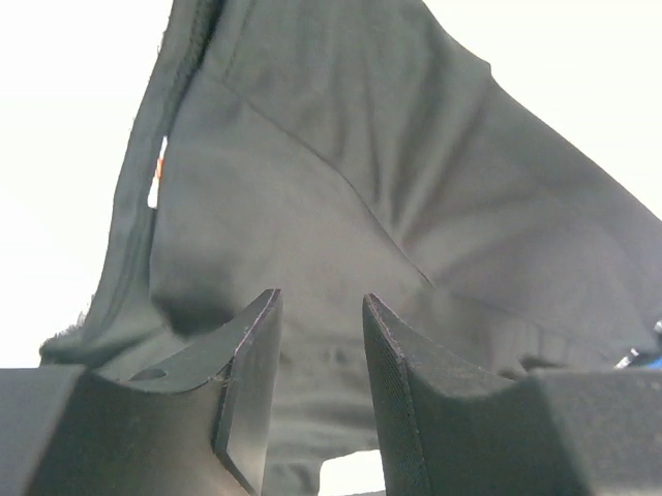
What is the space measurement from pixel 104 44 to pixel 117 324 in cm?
12.8

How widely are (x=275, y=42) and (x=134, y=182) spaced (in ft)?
0.26

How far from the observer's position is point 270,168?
187 millimetres

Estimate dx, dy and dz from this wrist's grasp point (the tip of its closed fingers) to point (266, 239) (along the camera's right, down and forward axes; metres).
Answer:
(-0.027, -0.024, 0.058)

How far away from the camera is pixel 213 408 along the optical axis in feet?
0.21

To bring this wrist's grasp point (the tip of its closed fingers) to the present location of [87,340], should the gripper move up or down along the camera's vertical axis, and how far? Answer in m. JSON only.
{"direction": "down", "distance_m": 0.026}

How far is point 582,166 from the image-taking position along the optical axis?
267 mm

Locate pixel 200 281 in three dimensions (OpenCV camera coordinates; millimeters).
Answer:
(-62, 15, 205)

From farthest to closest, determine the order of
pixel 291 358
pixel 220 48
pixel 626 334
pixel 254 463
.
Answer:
pixel 626 334 > pixel 291 358 > pixel 220 48 > pixel 254 463

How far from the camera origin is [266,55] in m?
0.16

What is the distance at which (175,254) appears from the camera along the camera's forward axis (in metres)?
0.19

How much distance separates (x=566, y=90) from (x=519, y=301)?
0.17 m

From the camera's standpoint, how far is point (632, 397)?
0.03 metres

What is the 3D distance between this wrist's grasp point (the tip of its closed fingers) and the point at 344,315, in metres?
0.12

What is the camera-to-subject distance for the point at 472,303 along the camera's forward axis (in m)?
0.31

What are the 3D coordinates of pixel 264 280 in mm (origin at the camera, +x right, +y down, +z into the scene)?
(-32, 16, 221)

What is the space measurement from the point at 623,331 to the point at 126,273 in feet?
1.62

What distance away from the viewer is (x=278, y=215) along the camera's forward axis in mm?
202

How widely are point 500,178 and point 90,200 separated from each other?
8.61 inches

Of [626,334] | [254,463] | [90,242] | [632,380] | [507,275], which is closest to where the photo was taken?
[632,380]

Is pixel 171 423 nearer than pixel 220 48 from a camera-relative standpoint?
Yes

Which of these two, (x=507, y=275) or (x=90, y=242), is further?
(x=507, y=275)

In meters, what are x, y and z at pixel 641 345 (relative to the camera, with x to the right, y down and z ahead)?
(0.380, 0.112, 0.478)

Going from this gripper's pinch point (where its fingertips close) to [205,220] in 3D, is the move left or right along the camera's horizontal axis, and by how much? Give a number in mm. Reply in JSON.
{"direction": "left", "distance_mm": 53}

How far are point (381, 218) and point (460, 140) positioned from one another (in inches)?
2.35

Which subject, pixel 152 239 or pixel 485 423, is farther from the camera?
pixel 152 239

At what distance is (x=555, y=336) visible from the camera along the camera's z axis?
1.277ft
